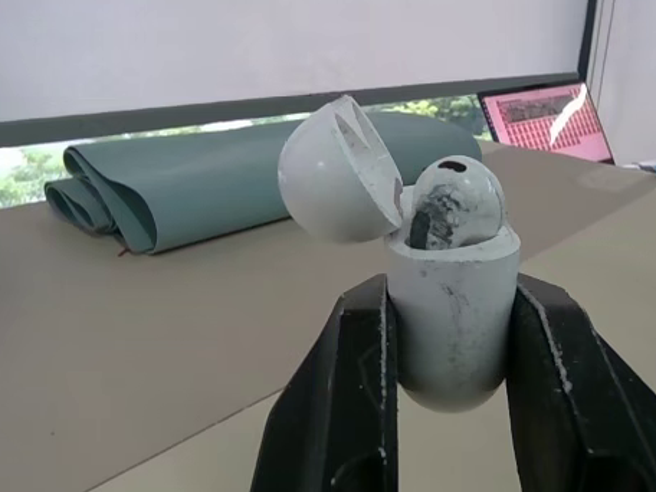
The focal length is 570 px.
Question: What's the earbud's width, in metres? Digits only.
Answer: 0.013

